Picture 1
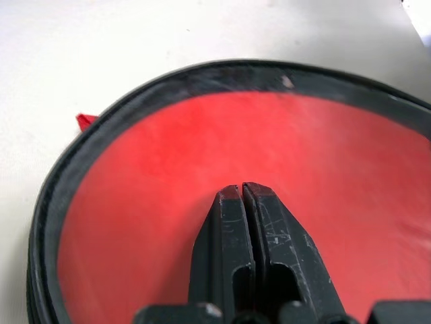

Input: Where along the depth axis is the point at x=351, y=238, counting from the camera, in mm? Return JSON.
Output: {"value_mm": 104}
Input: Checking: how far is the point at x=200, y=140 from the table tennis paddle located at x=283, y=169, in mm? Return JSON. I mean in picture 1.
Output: {"value_mm": 40}
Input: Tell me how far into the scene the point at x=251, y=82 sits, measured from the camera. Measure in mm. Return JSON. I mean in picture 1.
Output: {"value_mm": 143}
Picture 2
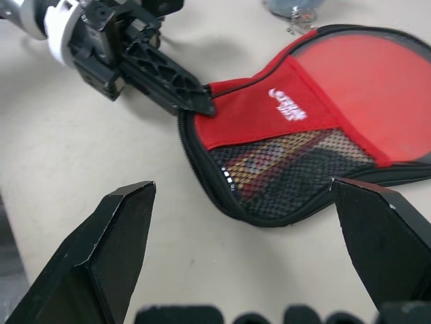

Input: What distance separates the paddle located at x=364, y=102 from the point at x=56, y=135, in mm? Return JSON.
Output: {"value_mm": 243}
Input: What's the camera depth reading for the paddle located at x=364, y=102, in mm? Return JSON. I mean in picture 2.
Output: {"value_mm": 215}
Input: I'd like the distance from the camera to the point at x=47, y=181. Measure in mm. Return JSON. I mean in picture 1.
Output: {"value_mm": 99}
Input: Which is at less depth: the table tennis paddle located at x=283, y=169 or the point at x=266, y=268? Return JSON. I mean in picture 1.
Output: {"value": "point at x=266, y=268"}
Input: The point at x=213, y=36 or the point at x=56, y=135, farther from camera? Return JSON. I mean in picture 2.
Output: {"value": "point at x=213, y=36"}
